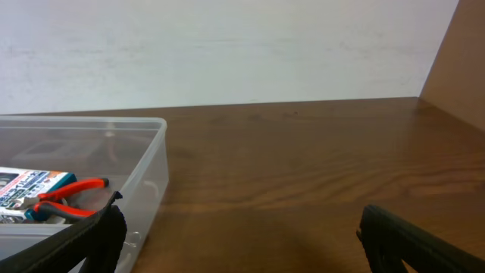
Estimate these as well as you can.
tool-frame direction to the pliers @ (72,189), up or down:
down
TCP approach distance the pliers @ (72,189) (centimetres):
19.9
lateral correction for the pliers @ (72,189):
left
